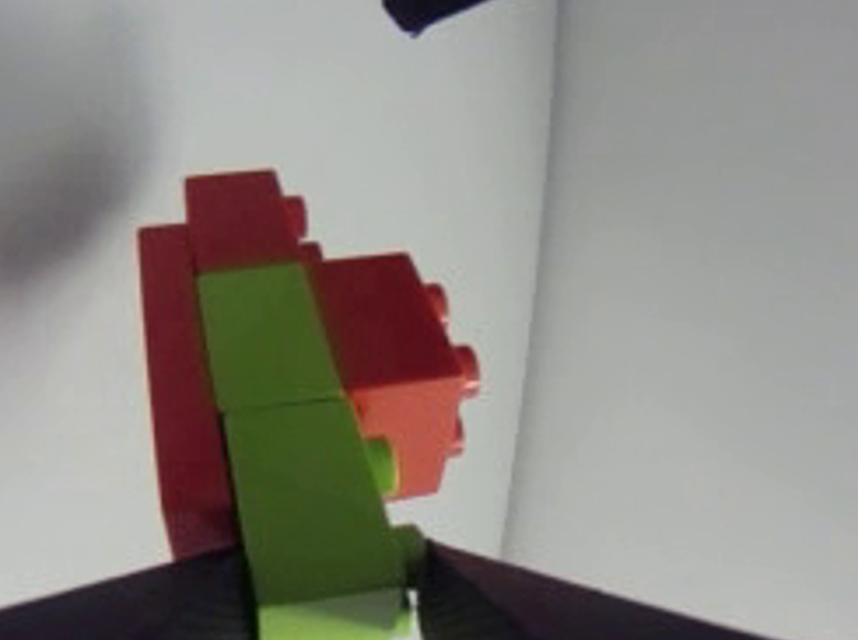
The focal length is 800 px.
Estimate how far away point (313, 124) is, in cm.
27.5
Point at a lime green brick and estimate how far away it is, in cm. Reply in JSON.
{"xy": [267, 354], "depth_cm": 12.8}
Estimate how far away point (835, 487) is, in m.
0.56
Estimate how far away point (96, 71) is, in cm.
17.0
